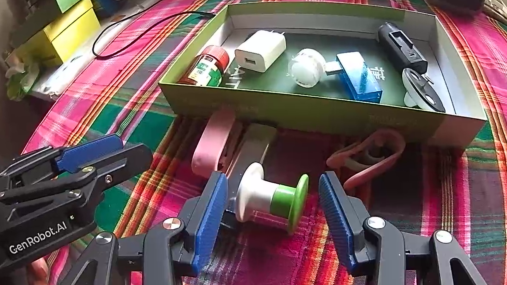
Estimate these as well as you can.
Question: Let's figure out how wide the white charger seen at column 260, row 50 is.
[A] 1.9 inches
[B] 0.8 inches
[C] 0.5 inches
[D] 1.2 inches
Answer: [A] 1.9 inches

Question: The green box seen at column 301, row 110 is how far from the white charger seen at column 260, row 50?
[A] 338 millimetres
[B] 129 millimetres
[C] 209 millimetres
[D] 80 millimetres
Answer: [D] 80 millimetres

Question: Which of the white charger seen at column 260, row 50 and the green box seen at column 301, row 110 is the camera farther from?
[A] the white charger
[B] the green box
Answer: [A] the white charger

